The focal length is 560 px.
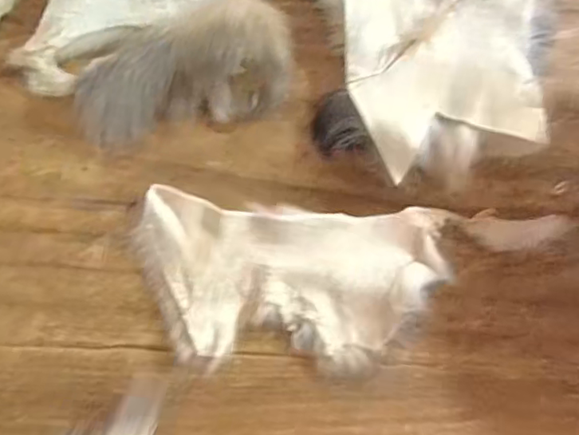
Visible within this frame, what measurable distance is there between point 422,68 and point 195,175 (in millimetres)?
150

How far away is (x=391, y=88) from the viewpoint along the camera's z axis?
320mm

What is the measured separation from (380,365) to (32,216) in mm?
217

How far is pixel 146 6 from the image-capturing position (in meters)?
0.36

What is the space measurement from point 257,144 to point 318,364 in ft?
0.43

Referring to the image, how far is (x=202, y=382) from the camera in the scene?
1.029 feet

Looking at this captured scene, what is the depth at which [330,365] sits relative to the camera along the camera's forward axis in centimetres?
30.4

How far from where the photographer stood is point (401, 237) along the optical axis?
1.008 ft

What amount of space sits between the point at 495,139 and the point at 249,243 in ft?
0.50

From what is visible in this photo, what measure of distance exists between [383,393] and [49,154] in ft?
0.79

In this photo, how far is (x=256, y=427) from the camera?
0.31 m

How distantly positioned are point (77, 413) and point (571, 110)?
1.069 ft

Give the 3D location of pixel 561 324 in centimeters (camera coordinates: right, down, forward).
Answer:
(15.1, 5.8, 29.8)

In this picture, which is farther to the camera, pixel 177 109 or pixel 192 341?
pixel 177 109

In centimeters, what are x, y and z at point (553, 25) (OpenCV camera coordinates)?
(16.8, -12.2, 32.8)

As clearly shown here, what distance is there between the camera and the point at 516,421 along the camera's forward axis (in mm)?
291

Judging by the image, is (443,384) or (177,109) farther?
(177,109)

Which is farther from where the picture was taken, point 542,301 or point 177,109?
point 177,109

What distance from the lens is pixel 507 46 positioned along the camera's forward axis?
1.043 ft

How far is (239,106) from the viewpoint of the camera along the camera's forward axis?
1.121 ft

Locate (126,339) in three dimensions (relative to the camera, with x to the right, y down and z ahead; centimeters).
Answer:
(-8.6, 6.5, 32.8)
